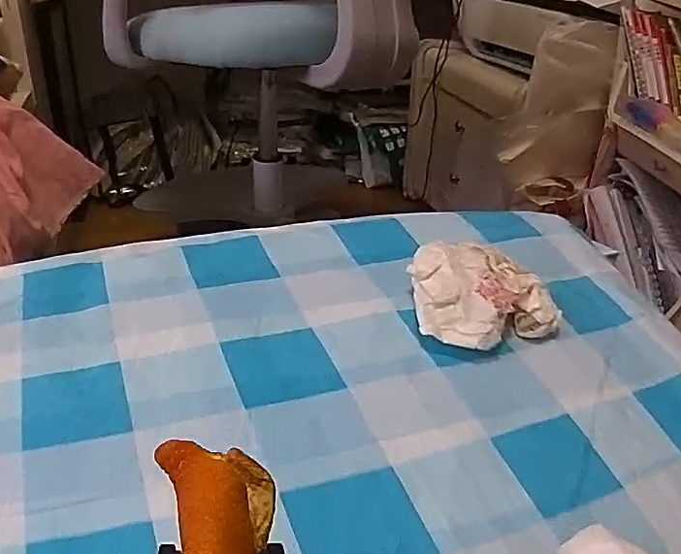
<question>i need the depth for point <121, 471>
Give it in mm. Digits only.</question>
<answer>242</answer>
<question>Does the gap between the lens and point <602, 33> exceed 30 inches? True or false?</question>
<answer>true</answer>
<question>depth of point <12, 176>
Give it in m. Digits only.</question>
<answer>0.587</answer>
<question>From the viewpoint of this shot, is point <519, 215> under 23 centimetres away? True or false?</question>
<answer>false</answer>
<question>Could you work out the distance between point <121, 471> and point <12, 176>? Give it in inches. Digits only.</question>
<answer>18.9</answer>
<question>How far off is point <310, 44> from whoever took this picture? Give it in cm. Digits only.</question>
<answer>67.1</answer>
